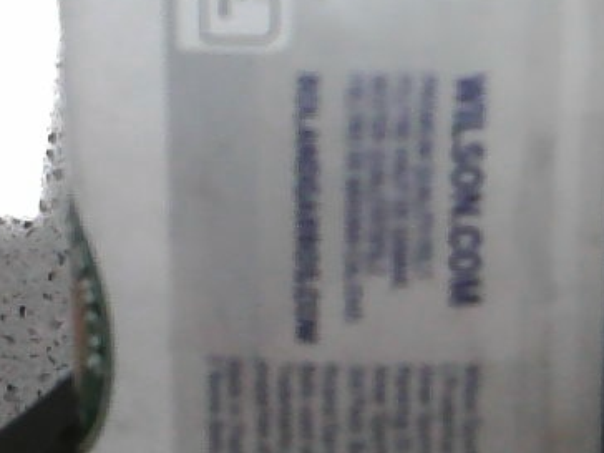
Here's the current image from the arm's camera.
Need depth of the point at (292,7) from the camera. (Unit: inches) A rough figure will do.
3in
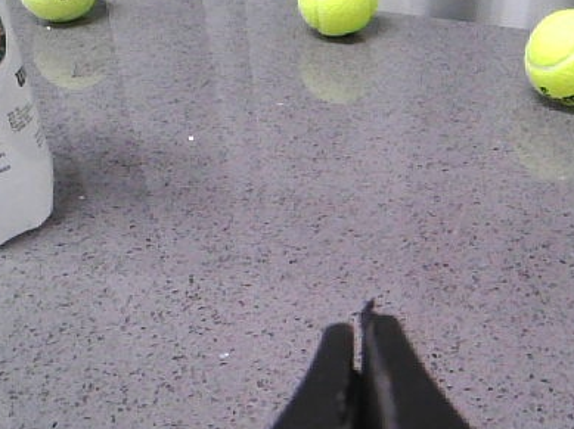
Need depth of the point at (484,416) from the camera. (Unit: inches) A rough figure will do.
12in
